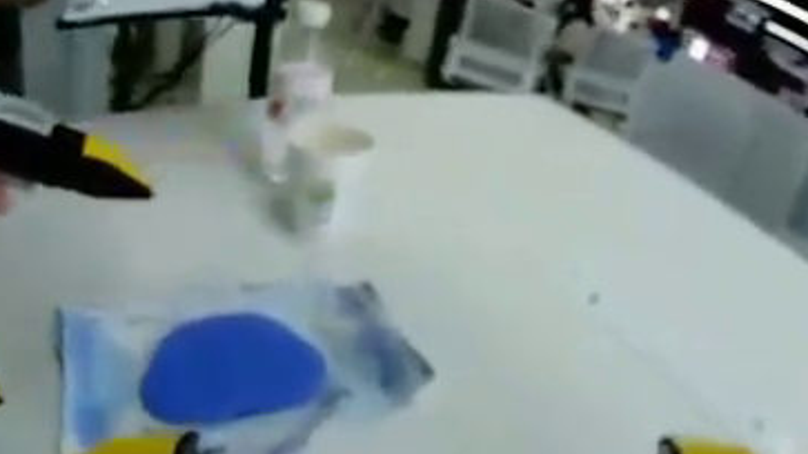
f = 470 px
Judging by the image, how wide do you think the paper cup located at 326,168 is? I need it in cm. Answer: 6.0 cm
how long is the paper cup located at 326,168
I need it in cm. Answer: 9.6 cm
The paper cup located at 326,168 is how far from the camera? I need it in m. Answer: 0.356 m
